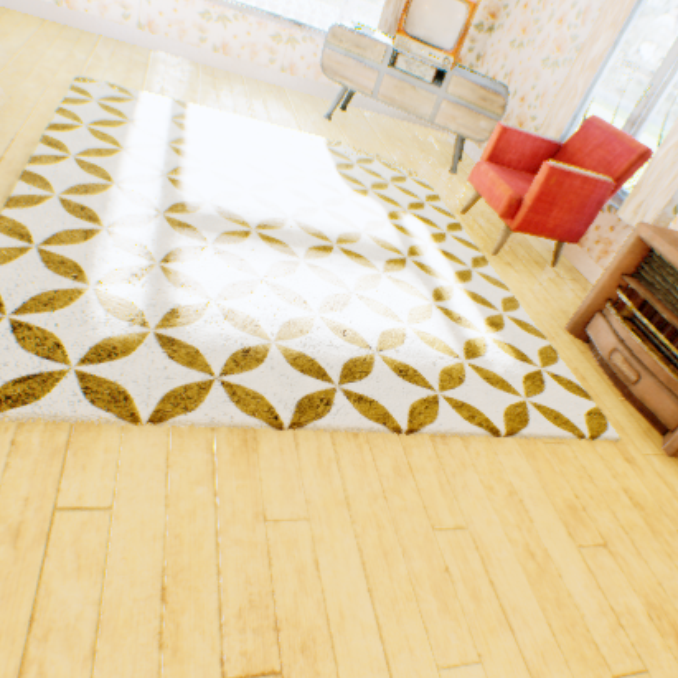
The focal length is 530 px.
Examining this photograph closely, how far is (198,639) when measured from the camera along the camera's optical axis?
1.57 m

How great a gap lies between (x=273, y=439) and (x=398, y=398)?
27.9 inches

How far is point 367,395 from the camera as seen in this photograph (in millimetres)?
2594

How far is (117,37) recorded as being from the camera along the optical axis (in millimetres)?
6019

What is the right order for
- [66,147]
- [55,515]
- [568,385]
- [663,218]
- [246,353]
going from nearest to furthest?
[55,515] < [246,353] < [568,385] < [66,147] < [663,218]

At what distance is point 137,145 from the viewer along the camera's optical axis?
13.2ft

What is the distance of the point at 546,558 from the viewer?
7.13 ft

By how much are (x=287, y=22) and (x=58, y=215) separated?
4575 mm

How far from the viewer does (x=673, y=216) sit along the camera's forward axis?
4037 mm

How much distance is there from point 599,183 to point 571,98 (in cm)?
140

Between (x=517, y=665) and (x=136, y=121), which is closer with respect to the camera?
(x=517, y=665)

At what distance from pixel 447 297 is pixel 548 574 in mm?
1976

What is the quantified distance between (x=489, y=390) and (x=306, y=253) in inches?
58.1

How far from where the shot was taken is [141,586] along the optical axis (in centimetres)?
164

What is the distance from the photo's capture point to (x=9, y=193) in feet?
10.1

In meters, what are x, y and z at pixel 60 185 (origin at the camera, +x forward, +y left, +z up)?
(3.25, 1.66, 0.92)

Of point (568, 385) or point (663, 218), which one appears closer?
point (568, 385)

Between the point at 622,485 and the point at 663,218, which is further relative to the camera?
the point at 663,218

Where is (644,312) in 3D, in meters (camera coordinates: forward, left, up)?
(3.45, -2.05, 0.18)

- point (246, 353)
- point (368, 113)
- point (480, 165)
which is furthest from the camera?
point (368, 113)

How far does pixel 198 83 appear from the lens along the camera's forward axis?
5736 mm

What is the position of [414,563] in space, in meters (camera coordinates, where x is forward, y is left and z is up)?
(1.98, -0.29, -0.85)

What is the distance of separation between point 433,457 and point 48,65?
4.82 m
